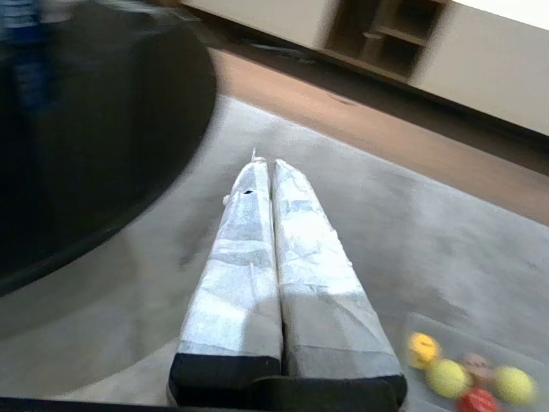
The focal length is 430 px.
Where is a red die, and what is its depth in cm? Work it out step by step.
Pixel: (478, 407)
Endpoints: (456, 405), (497, 405)
Apparent size = 497 - 456 = 41 px
Real size ~ 6.9 cm
Distance from the camera = focal length * real size / apparent size = 430 * 6.9 / 41 = 72.4 cm
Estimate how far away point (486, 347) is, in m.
0.90
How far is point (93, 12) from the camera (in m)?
0.72
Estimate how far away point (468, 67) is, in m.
1.43
